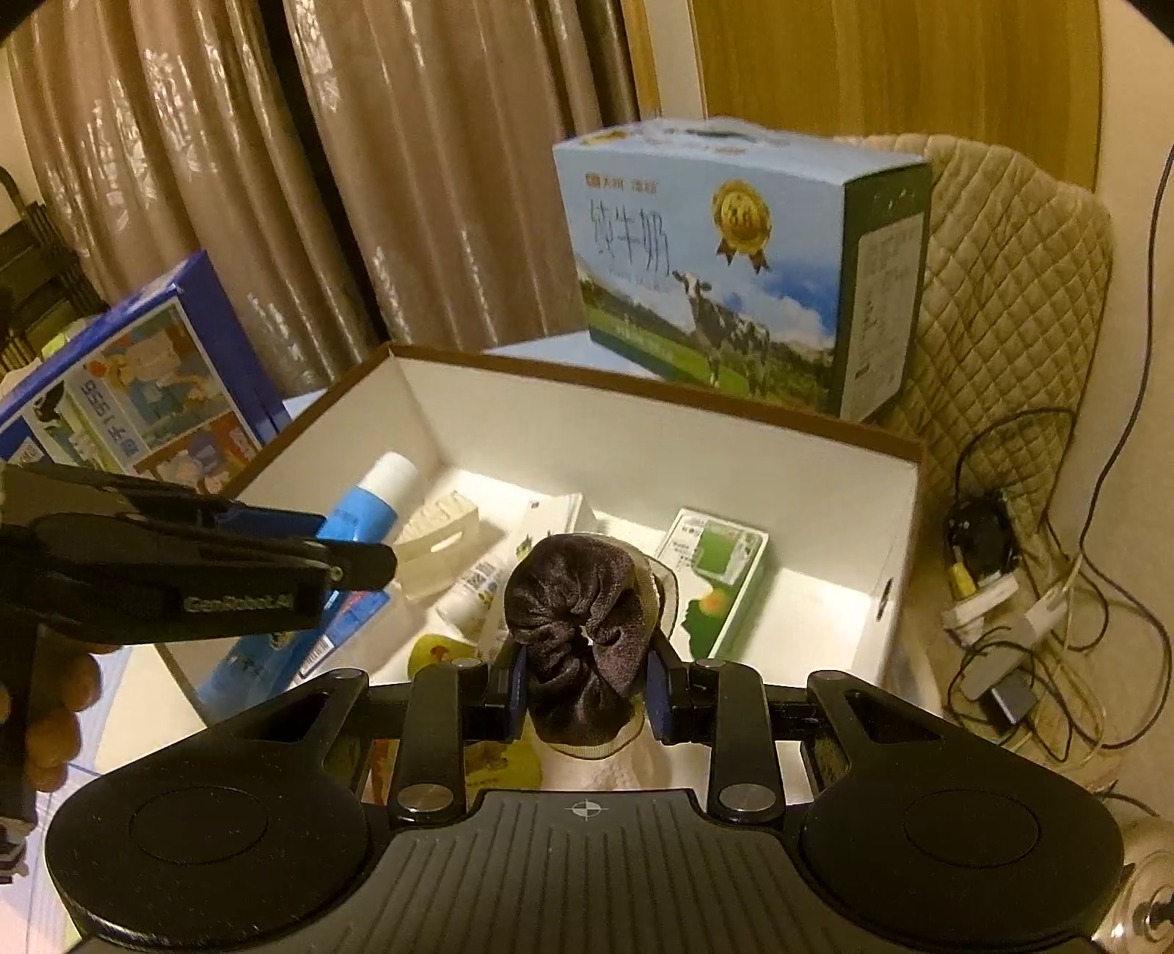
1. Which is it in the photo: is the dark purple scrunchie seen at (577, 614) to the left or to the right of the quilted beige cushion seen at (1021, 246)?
left
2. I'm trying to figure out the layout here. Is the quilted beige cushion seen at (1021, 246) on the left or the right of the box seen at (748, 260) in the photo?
right
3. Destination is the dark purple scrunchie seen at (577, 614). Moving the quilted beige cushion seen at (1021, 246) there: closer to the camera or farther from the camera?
closer
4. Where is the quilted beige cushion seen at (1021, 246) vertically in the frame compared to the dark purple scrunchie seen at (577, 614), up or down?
up
